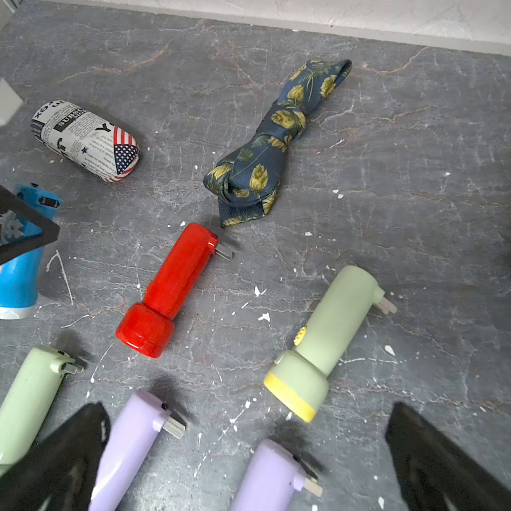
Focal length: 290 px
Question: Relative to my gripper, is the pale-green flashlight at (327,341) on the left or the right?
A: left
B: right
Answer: B: right

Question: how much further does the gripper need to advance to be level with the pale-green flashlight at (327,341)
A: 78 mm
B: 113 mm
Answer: B: 113 mm

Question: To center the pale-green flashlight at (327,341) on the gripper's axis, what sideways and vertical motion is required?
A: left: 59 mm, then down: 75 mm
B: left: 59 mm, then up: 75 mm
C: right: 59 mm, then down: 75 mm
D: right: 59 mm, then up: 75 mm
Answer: C: right: 59 mm, then down: 75 mm

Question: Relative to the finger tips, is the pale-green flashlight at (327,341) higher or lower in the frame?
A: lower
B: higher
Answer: B: higher

